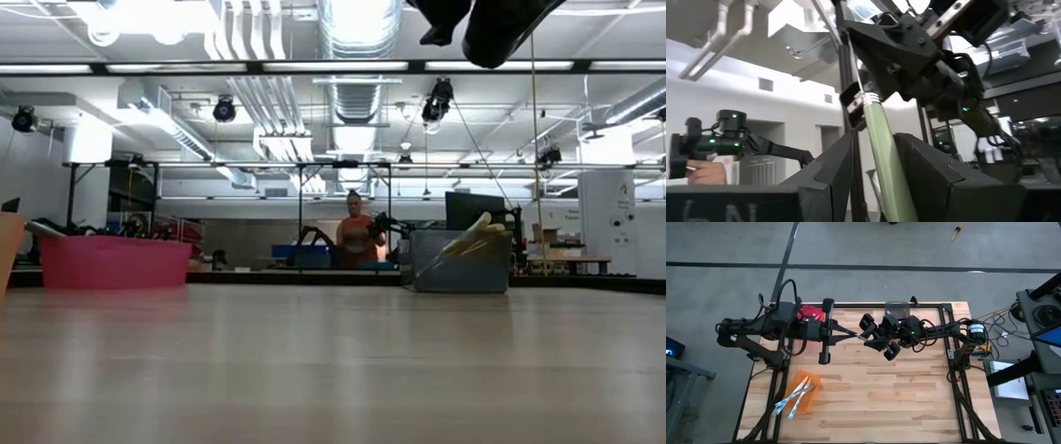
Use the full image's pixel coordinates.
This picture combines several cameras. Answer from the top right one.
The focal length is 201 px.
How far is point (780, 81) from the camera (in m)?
3.997
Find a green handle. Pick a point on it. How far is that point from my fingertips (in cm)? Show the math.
Where the fingertips would meet: pixel (881, 143), depth ≈ 10.9 cm
Green handle: pixel (881, 153), depth ≈ 10.1 cm
Forward = object depth − fingertip depth = 10.1 − 10.9 = -0.8 cm
Right of the fingertips ≈ 0.0 cm
Down from the fingertips ≈ 0.4 cm
Straight-line distance = √(forward² + right² + down²) = √((-0.8)² + 0.0² + 0.4²) = 0.9 cm
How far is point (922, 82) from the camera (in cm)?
19.9
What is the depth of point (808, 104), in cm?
436.6
